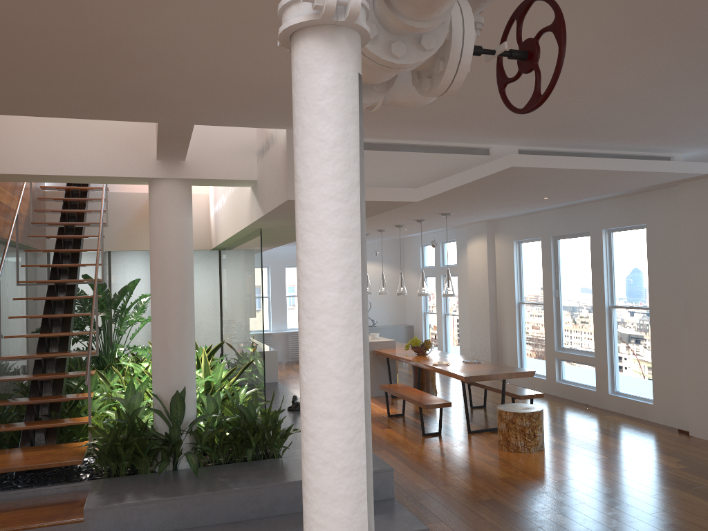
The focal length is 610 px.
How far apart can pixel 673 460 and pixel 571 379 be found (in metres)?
3.03

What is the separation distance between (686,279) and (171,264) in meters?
5.30

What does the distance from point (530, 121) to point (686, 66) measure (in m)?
1.04

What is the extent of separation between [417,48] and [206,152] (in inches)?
151

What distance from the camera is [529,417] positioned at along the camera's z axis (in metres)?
6.09

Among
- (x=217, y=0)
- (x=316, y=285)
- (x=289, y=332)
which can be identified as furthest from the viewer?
(x=289, y=332)

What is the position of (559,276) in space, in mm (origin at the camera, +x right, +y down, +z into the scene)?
(2980, 156, 8912)

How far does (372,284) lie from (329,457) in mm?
13089

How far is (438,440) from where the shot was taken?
21.8 ft

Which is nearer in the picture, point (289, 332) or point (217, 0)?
point (217, 0)

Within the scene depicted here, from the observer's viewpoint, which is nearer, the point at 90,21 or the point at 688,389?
the point at 90,21

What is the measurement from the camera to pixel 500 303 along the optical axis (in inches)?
406

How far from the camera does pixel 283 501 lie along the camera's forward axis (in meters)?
4.24

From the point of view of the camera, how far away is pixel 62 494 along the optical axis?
4317mm

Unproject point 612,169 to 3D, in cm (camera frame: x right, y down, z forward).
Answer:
(194, -72, 459)

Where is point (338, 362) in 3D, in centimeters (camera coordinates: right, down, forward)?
(-2, 14, 86)

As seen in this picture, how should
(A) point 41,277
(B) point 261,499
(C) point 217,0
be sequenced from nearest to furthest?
(C) point 217,0, (B) point 261,499, (A) point 41,277

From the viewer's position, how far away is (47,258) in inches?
328

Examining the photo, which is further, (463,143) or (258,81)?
(463,143)

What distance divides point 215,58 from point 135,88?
596 mm

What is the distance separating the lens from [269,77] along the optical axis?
286 centimetres

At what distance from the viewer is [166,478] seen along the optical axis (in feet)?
14.5

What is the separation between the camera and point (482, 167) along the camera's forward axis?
424 cm
